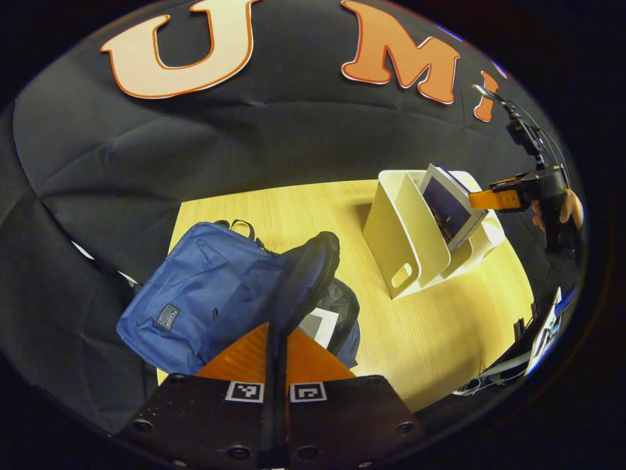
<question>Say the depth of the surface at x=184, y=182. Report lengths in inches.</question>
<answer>The surface at x=184, y=182 sits about 19.2 inches away.</answer>
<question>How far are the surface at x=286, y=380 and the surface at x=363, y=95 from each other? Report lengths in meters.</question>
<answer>Around 0.541 meters, point to point.</answer>
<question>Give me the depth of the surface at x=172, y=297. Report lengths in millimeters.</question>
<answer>Maybe 270 millimeters.</answer>
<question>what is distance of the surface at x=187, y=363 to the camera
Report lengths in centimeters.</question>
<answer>20.6 centimeters.</answer>
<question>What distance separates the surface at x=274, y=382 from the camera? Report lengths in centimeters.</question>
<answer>It's 7.0 centimeters away.</answer>
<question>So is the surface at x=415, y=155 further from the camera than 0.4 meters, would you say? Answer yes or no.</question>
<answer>yes</answer>
